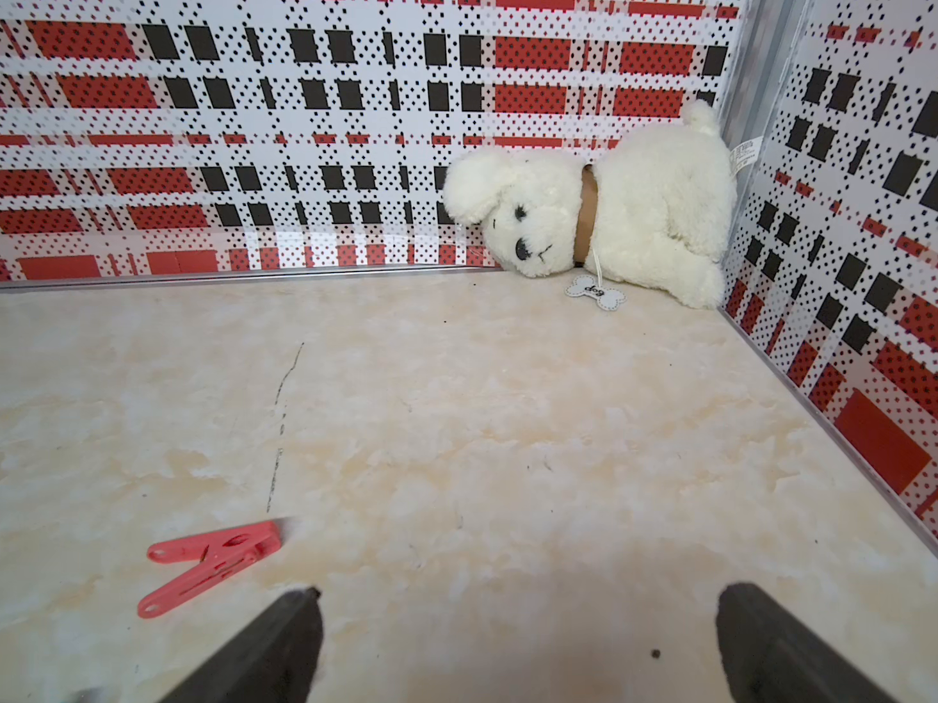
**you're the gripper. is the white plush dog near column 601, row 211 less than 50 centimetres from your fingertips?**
Yes

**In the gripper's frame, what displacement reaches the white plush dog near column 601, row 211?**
7.7 centimetres to the right / 3.9 centimetres up / 36.2 centimetres forward

